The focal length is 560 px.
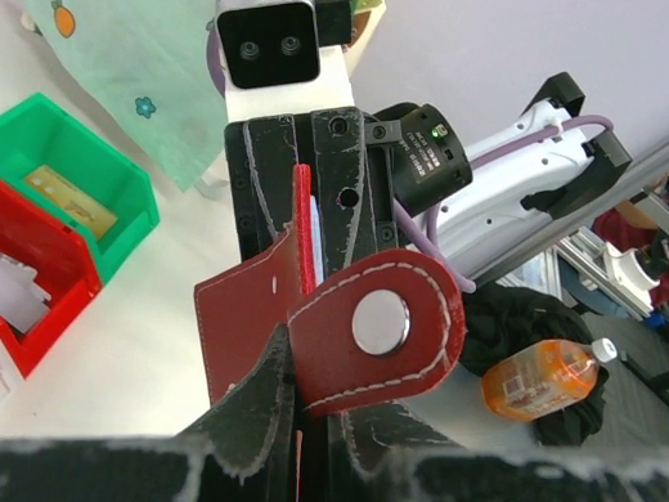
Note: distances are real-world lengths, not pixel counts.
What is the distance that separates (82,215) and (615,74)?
2.221 feet

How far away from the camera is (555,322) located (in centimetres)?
95.4

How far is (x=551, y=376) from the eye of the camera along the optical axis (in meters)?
0.800

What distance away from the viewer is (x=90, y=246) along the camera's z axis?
52.4cm

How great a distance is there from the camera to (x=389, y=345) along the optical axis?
0.284 feet

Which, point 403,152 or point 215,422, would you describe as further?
point 403,152

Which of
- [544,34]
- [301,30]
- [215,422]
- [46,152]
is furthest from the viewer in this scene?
[544,34]

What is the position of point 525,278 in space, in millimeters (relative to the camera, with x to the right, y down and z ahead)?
(410, 60, 1204)

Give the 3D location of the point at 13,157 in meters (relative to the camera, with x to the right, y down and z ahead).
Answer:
(-0.346, -0.100, 0.588)

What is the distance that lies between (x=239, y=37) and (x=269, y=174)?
0.205 feet

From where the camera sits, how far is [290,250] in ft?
0.491

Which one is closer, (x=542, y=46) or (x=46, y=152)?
(x=46, y=152)

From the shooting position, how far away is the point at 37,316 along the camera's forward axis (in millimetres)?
516

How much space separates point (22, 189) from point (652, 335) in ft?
14.322

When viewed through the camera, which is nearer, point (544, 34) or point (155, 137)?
point (155, 137)

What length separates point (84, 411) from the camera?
0.508 meters

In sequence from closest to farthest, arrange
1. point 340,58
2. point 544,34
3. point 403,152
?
point 340,58 → point 403,152 → point 544,34

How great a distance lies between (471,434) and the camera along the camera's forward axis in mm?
822

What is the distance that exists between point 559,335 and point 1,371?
0.815m

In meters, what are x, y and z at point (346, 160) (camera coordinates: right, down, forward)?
(0.005, -0.037, 0.232)

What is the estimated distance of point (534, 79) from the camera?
748mm

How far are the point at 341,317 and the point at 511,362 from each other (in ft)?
2.693

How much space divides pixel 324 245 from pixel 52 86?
62.6cm
